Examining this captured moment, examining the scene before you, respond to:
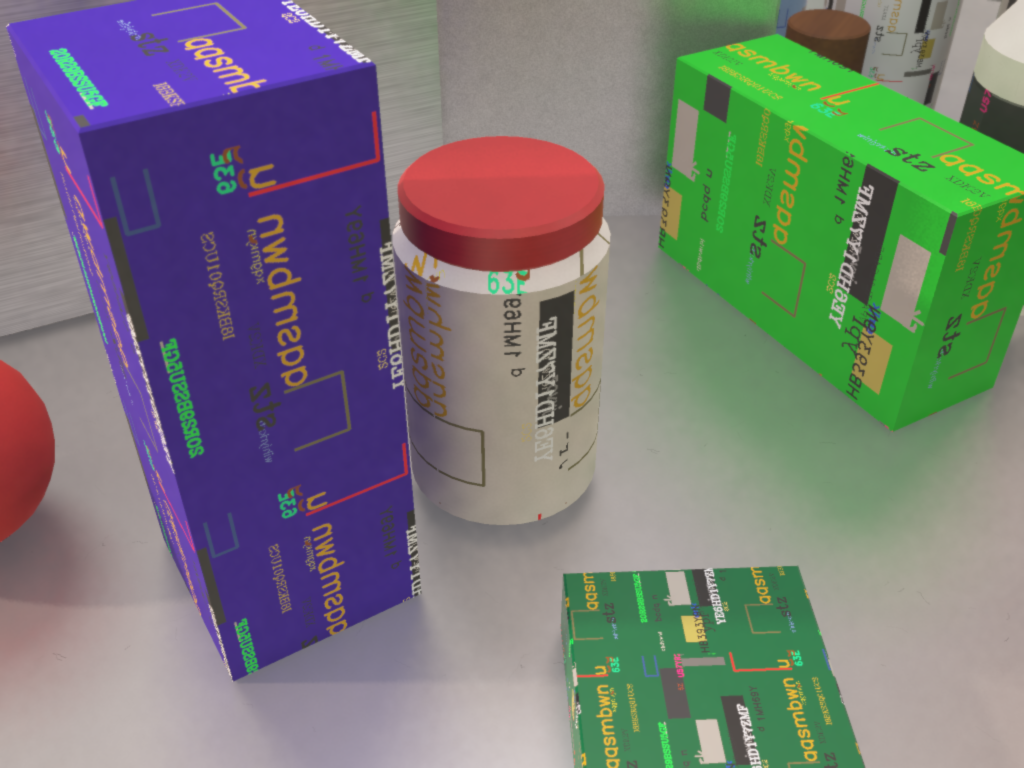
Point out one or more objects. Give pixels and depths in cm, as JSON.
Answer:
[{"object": "jar", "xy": [502, 324], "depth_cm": 32.8}]

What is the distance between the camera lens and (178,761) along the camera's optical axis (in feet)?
1.041

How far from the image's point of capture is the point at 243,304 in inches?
10.35

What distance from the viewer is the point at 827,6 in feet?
1.952

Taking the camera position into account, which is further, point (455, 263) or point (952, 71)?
point (952, 71)

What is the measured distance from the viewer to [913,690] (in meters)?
0.336

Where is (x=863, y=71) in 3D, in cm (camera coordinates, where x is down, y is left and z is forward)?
(-17.5, -19.7, 58.9)

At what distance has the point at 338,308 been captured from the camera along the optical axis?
28.0cm

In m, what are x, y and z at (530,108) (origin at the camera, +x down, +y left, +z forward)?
(-0.139, -0.009, 0.531)

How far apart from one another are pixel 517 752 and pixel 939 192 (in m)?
0.246

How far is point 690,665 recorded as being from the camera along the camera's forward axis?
0.309 metres

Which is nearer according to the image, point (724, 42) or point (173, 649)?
point (173, 649)

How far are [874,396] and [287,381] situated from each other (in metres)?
0.260

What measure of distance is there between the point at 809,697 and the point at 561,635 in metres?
0.086

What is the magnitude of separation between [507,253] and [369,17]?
0.711 ft

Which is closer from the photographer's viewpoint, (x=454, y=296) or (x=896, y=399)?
(x=454, y=296)

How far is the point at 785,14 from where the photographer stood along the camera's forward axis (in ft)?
2.212

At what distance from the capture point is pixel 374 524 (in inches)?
13.14
